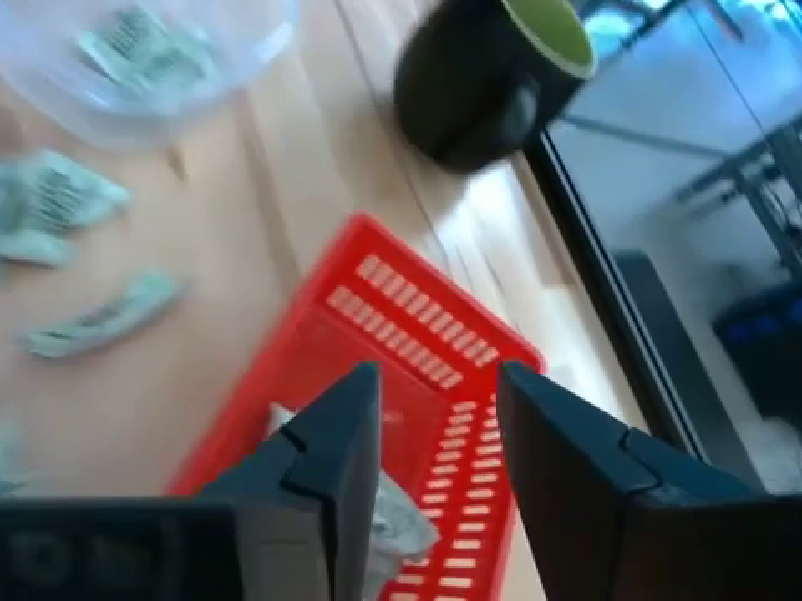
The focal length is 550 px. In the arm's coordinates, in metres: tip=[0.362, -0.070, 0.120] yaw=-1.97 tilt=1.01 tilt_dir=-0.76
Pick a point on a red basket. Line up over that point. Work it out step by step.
Red basket: pixel (378, 309)
Going straight down, the gripper lands at: (252, 504)
Offset right in the picture: about 0.041 m
Offset up in the picture: about 0.087 m
Picture right, in the arm's axes = (cos(yaw), sin(yaw)) = (cos(-1.97), sin(-1.97)) = (-0.389, -0.921)
Picture up, in the arm's axes = (-sin(yaw), cos(yaw)) = (0.921, -0.389)
Move = offset right * picture right + offset up * picture up = 0.041 * (-0.389, -0.921) + 0.087 * (0.921, -0.389) = (0.064, -0.072) m
New position = tip + move = (0.362, -0.070) + (0.064, -0.072) = (0.426, -0.142) m
Length of the move = sqrt(0.064^2 + (-0.072)^2) = 0.096 m
Lined up before the move (within 0.02 m)? 0.096 >= 0.02, so no
